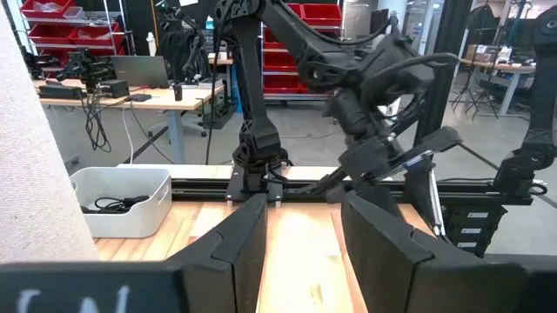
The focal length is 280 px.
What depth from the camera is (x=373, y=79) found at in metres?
0.348

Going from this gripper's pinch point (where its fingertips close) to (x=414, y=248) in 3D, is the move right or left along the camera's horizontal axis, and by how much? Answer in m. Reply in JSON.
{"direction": "right", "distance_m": 0.021}

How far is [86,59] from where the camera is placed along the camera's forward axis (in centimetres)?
191.1

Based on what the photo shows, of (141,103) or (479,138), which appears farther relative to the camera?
(479,138)

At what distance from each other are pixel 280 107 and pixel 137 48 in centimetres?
216.2

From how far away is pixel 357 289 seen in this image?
42.9 cm

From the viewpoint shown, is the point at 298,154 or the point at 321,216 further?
the point at 298,154

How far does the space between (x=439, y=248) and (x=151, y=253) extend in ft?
1.696

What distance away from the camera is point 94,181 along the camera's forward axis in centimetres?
61.1

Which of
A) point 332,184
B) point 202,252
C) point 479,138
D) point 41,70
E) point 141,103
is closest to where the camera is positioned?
point 202,252

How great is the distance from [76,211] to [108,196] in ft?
1.763

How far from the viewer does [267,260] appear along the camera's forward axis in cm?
47.9

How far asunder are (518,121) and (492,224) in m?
4.706

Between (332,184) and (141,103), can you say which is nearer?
(332,184)

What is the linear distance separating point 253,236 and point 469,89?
17.613 ft

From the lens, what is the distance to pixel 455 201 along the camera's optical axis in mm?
638

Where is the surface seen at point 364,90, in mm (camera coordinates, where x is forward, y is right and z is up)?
(364, 108, 88)

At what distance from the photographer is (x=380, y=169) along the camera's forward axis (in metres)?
0.357

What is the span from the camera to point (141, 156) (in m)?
2.663

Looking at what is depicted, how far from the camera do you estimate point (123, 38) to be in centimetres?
356.2

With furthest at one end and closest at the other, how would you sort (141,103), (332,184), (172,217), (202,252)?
(141,103) > (332,184) > (172,217) > (202,252)

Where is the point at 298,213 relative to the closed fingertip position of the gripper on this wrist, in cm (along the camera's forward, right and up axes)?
(49.7, 2.7, -9.8)

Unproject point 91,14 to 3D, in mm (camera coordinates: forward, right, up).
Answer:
(3580, -2431, 1862)

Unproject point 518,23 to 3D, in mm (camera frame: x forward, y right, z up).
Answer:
(3730, 3173, 1809)

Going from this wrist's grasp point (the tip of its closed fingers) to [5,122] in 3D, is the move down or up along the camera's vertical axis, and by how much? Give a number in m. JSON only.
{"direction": "up", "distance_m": 0.035}

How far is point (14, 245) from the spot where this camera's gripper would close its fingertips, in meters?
0.134

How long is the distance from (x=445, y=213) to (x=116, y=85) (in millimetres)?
1935
